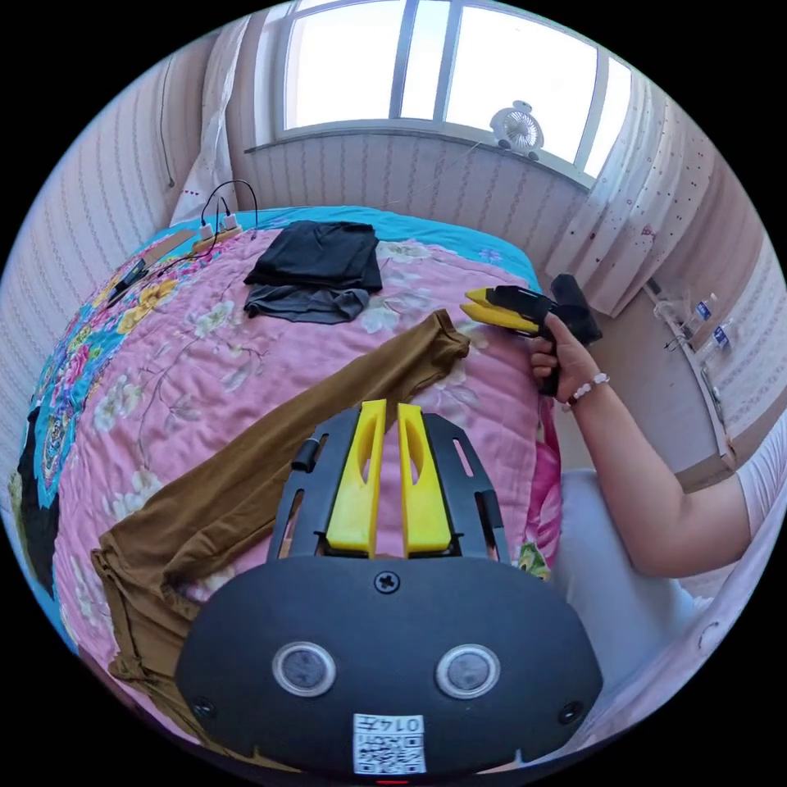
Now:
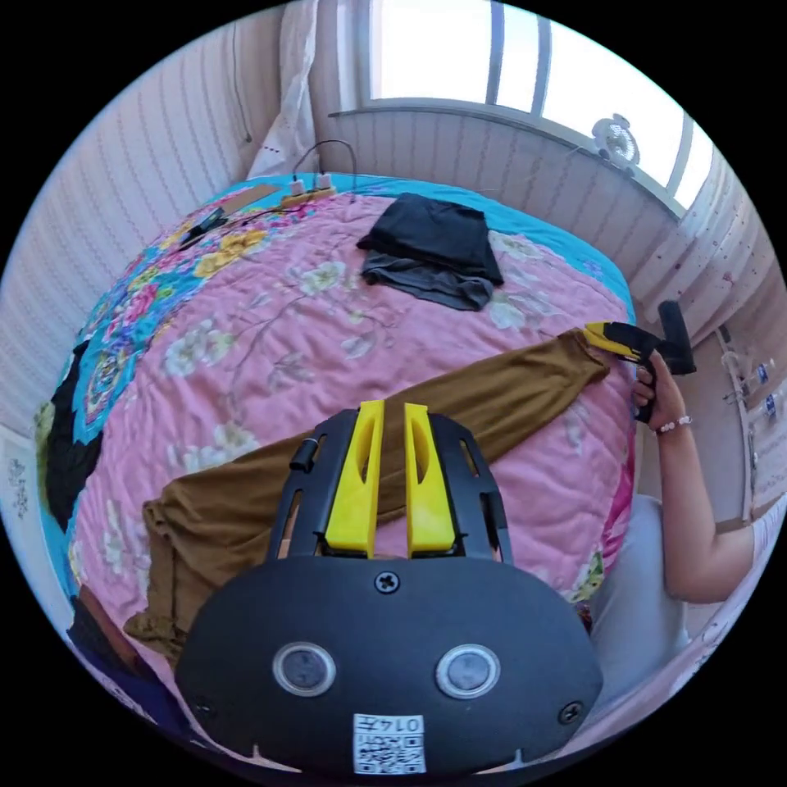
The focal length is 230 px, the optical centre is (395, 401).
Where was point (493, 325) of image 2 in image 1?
[364, 331]
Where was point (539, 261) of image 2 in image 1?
[426, 260]
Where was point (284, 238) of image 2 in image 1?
[189, 284]
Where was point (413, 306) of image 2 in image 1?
[286, 330]
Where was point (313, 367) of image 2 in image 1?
[200, 406]
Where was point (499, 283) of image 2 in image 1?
[377, 289]
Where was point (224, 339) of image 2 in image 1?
[134, 392]
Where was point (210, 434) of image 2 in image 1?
[129, 481]
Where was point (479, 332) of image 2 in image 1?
[347, 341]
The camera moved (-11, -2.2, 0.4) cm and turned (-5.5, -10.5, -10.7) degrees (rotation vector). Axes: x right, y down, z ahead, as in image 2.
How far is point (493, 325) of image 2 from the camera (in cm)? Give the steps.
In image 1: (364, 331)
Lens distortion: too large to triangulate
Estimated depth ≈ 31.8 cm
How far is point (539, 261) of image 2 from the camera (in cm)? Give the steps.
In image 1: (426, 260)
Lens distortion: too large to triangulate
Estimated depth ≈ 40.5 cm
